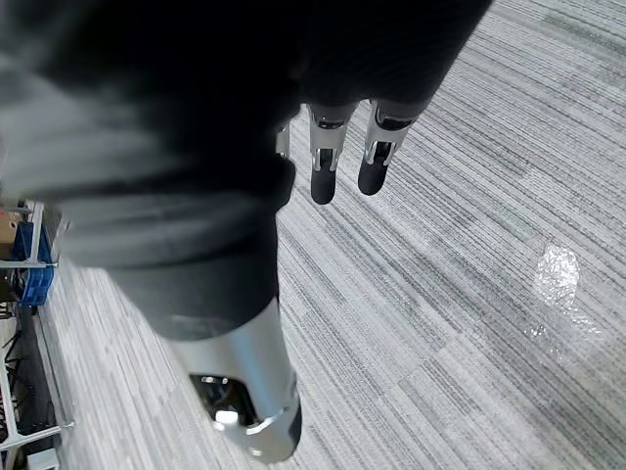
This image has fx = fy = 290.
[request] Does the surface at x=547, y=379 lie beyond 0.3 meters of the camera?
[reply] yes
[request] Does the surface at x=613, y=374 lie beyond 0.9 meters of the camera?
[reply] no
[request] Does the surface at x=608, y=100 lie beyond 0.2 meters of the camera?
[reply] yes
